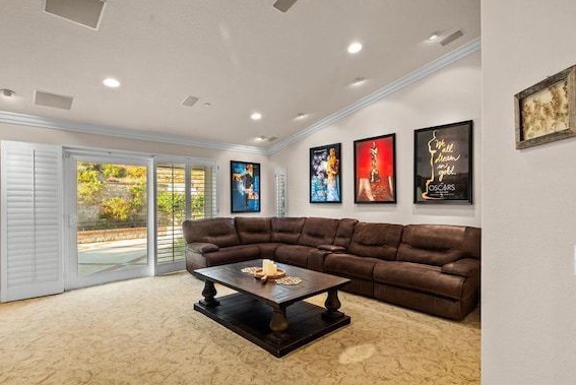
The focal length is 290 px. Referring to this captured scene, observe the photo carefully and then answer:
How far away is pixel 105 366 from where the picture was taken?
2.33 metres

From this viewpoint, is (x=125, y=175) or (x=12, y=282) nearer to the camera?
(x=12, y=282)

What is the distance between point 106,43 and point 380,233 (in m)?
4.08

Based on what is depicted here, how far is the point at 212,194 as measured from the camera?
5.92 metres

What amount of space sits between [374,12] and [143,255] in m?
4.94

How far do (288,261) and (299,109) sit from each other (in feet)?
8.65

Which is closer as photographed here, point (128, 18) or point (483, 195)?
point (483, 195)

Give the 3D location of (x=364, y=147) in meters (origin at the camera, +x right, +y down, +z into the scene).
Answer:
(1.31, -0.77, 5.01)

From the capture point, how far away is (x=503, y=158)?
4.96 ft

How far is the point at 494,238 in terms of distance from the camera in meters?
1.54

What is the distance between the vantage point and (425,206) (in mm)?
4260

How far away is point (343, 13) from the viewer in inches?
110

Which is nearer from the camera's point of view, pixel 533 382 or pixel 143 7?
pixel 533 382

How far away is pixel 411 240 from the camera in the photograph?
161 inches

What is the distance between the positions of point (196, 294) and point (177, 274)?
126cm

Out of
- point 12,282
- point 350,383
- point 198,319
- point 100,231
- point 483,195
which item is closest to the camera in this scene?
point 483,195

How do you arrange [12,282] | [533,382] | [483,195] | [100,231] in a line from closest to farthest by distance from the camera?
1. [533,382]
2. [483,195]
3. [12,282]
4. [100,231]

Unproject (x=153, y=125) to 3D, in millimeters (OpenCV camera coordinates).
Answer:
(-2198, -1096, 4800)

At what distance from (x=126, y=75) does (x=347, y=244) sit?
388cm

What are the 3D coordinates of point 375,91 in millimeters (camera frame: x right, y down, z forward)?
(1430, -1641, 4778)

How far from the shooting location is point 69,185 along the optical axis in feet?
14.3

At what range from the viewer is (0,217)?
148 inches

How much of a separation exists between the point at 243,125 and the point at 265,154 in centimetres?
161
